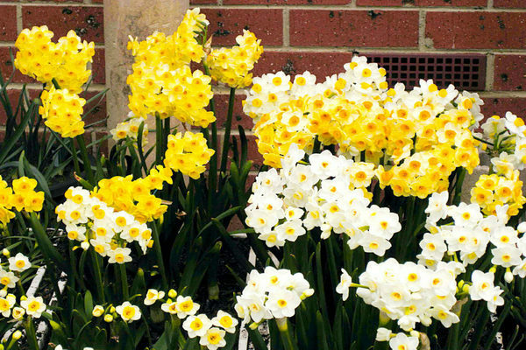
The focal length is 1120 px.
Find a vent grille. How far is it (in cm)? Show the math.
Position in the image: (434, 69)
Edge pixels: (369, 60), (485, 73)
Span in pixels = sqrt((485 - 369)^2 + (73 - 60)^2) = 117 px
True span ≈ 20.7 cm
Distance = focal length * true span / span in pixels = 1120 * 20.7 / 117 = 198.2 cm
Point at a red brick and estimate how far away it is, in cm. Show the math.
Position in the image: (354, 28)
Edge pixels: (290, 27), (417, 29)
Span in pixels = sqrt((417 - 290)^2 + (29 - 27)^2) = 127 px
True span ≈ 22.4 cm
Distance = focal length * true span / span in pixels = 1120 * 22.4 / 127 = 197.5 cm
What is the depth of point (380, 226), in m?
1.28
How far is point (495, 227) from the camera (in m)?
1.30
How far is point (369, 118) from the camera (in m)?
1.43
